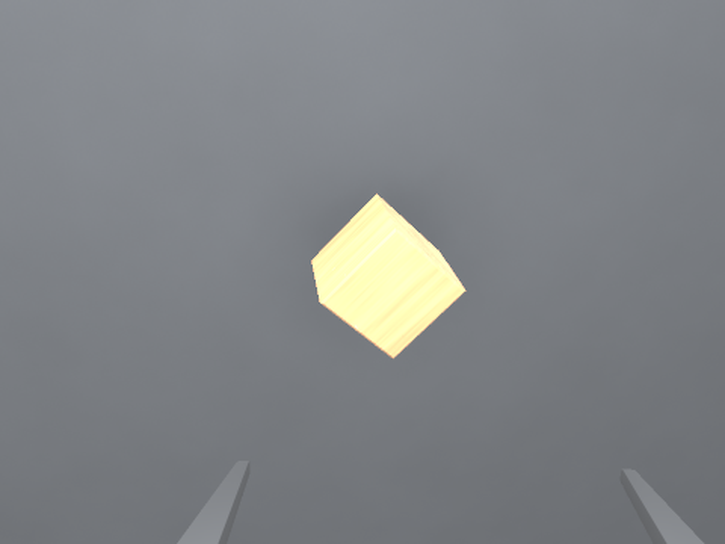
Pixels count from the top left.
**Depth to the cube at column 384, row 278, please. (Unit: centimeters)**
22.0 cm

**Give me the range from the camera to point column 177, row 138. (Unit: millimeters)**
225 mm

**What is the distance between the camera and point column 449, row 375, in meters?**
0.294 m

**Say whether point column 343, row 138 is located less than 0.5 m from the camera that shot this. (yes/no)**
Yes

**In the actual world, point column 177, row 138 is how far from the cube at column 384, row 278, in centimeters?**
9.3 cm

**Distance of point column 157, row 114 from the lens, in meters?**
0.221 m

